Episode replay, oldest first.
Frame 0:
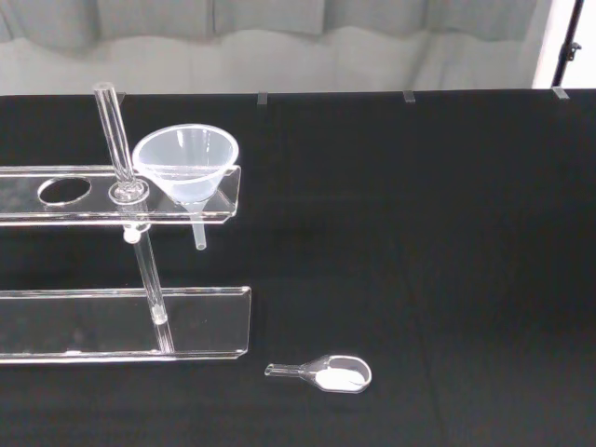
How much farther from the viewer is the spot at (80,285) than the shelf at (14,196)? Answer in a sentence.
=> The depth of the spot at (80,285) exceeds that of the shelf at (14,196) by 172 millimeters.
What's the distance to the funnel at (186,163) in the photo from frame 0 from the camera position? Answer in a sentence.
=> The funnel at (186,163) in the photo from frame 0 sits 526 millimeters from the camera.
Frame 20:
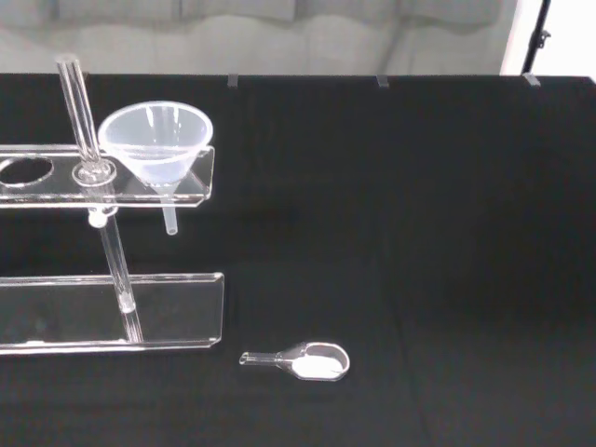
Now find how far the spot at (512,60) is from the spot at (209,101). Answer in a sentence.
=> Taking depth into account, the spot at (209,101) and the spot at (512,60) are 801 millimeters apart.
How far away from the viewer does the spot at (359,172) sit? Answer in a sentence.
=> Along the camera's viewing axis, the spot at (359,172) is 817 millimeters out.
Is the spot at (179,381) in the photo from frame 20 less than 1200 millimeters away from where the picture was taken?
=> Yep
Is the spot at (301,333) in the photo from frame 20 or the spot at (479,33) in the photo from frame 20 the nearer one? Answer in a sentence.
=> Measured from the camera, the closer of the spot at (301,333) in the photo from frame 20 and the spot at (479,33) in the photo from frame 20 is the spot at (301,333) in the photo from frame 20.
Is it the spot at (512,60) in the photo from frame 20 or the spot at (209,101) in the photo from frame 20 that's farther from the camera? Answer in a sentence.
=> Of the spot at (512,60) in the photo from frame 20 and the spot at (209,101) in the photo from frame 20, the more remote from the camera is the spot at (512,60) in the photo from frame 20.
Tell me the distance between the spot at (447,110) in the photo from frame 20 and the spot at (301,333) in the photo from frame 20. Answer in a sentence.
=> The distance from the spot at (447,110) in the photo from frame 20 to the spot at (301,333) in the photo from frame 20 is 542 millimeters.
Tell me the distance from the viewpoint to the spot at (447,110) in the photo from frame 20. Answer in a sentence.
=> The depth of the spot at (447,110) in the photo from frame 20 is 964 millimeters.
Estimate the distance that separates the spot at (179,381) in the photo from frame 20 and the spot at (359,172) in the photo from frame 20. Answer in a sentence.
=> The actual distance between the spot at (179,381) in the photo from frame 20 and the spot at (359,172) in the photo from frame 20 is close to 407 millimeters.
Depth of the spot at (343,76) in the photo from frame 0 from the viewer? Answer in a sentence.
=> The camera sees the spot at (343,76) in the photo from frame 0 at a depth of 1339 millimeters.
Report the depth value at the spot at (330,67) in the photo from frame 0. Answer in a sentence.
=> The distance between the camera and the spot at (330,67) in the photo from frame 0 comes out to 1323 millimeters.
